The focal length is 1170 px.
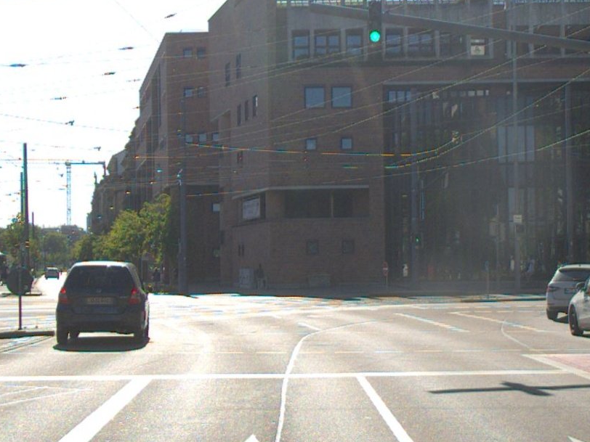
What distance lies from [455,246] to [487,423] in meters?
66.5

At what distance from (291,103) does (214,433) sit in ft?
228

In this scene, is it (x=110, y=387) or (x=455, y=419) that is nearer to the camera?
(x=455, y=419)

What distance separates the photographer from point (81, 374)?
15883mm

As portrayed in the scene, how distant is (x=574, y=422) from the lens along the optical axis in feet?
36.7

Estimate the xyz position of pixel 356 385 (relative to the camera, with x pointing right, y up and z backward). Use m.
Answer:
(0.76, -1.94, -14.46)

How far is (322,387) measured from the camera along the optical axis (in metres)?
14.3

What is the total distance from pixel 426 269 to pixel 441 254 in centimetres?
149

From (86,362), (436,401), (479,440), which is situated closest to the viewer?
(479,440)

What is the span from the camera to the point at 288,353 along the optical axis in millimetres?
19632

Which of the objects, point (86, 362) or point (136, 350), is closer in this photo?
point (86, 362)

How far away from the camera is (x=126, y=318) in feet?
71.0

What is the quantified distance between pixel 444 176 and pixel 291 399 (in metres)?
52.4

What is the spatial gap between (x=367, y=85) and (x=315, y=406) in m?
67.6

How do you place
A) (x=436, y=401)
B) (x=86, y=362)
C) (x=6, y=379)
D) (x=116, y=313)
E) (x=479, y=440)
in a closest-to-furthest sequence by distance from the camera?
1. (x=479, y=440)
2. (x=436, y=401)
3. (x=6, y=379)
4. (x=86, y=362)
5. (x=116, y=313)

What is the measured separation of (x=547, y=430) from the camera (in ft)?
34.8

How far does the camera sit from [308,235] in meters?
78.9

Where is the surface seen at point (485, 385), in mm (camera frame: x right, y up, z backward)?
(2350, -1933, -14339)

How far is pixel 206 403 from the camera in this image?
12.8m

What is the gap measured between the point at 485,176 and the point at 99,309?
57.2 meters

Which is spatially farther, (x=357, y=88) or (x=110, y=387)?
(x=357, y=88)

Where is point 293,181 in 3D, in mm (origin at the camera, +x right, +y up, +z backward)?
(-75, 2548, -79037)

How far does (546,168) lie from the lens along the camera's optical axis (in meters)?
75.5
